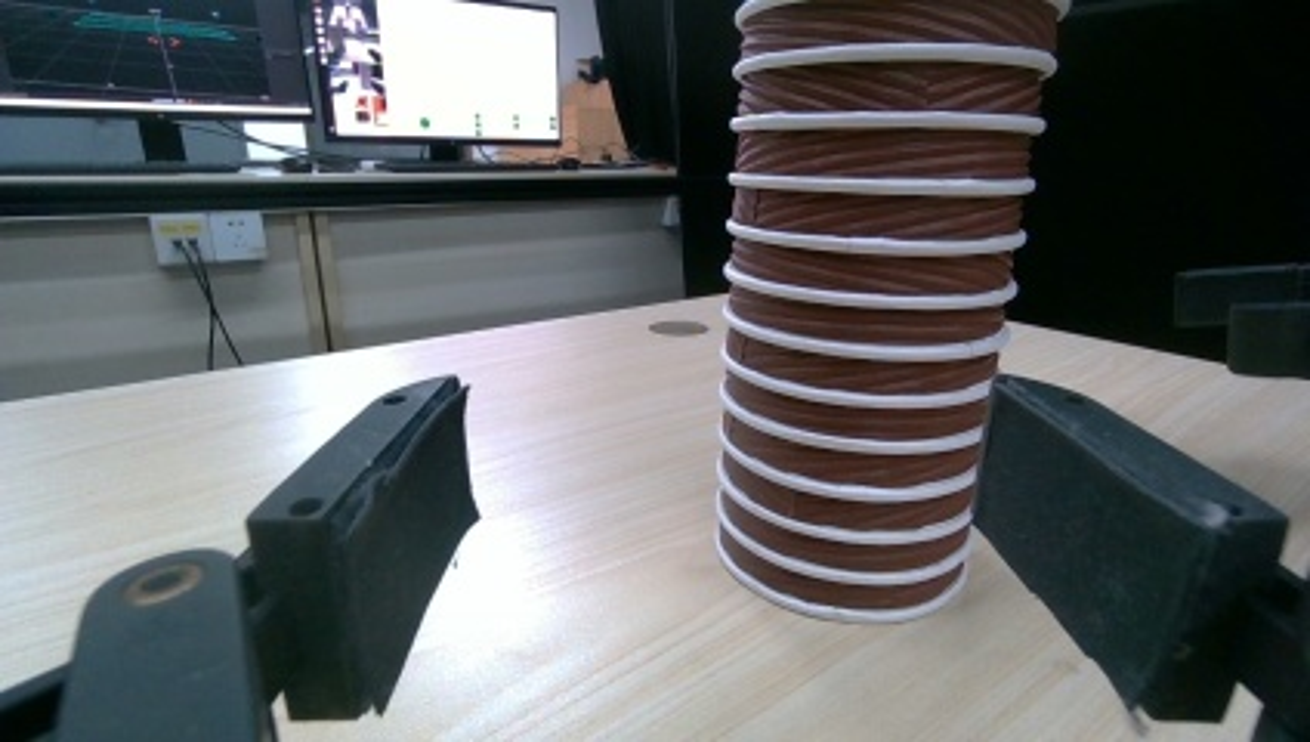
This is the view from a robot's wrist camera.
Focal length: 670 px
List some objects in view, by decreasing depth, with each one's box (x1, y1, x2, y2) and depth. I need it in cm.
- computer monitor: [312, 0, 559, 158], 163.2 cm
- computer monitor: [0, 0, 312, 158], 135.9 cm
- white power outlet: [207, 210, 269, 263], 120.8 cm
- white power outlet: [148, 213, 216, 266], 114.6 cm
- computer monitor: [1007, 0, 1310, 362], 67.3 cm
- brown ribbed cylinder: [717, 0, 1057, 621], 16.5 cm

